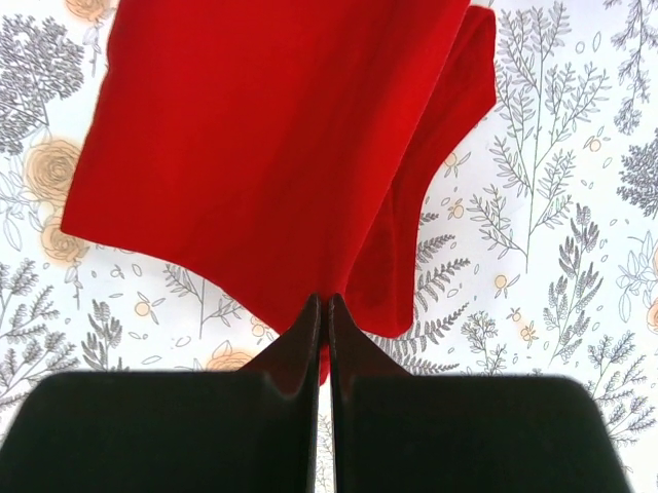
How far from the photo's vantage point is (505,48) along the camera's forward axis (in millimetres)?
250

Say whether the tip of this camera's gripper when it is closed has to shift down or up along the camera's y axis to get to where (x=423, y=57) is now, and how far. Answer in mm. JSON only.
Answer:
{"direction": "up", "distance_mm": 97}

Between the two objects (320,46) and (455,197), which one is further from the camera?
(455,197)

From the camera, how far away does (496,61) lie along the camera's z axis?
25.0 cm

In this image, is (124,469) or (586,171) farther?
(586,171)

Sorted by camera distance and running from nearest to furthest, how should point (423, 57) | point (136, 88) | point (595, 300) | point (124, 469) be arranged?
point (124, 469) → point (423, 57) → point (136, 88) → point (595, 300)

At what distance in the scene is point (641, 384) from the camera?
28.4cm

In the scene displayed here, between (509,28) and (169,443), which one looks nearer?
(169,443)

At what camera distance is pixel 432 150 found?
249 millimetres

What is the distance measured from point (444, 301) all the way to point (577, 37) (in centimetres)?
18.7

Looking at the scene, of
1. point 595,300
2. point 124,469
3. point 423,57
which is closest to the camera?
point 124,469

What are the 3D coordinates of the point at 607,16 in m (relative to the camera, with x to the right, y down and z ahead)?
(0.174, -0.147, 0.251)

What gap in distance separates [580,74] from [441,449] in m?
0.299

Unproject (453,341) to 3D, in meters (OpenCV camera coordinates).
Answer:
(0.084, 0.061, 0.273)

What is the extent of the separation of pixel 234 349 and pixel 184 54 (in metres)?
0.182

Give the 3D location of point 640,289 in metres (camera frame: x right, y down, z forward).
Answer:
(0.214, 0.026, 0.275)

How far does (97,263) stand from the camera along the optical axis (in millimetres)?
255

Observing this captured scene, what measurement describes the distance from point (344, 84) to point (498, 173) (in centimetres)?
11.7

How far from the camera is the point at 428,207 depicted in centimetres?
26.0

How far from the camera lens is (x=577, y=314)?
27.5cm

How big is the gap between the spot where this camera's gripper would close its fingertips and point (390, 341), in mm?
135

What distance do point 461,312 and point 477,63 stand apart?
0.519ft

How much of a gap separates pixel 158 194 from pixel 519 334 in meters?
0.251

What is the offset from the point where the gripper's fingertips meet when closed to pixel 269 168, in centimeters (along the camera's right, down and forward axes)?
(-3.4, -6.8, 9.2)

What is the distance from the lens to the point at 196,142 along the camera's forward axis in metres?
0.238

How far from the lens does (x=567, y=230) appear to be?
10.50 inches

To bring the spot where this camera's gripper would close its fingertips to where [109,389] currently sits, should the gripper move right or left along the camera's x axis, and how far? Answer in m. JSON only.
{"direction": "left", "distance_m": 0.017}
